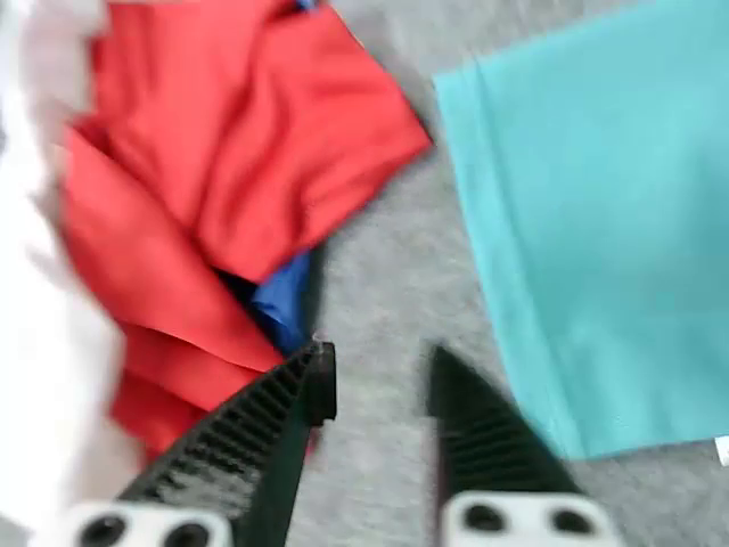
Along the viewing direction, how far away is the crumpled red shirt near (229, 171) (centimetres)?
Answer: That's 22.0cm.
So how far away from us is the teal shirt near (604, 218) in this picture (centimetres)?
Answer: The camera is 19.5cm from the teal shirt near (604, 218).
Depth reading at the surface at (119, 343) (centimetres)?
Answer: The depth is 20.1cm.
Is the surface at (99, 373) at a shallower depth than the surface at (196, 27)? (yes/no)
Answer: Yes
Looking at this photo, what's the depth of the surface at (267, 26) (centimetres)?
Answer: Estimated at 22.4cm.
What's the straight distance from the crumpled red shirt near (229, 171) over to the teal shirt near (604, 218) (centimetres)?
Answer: Close to 15.0cm.
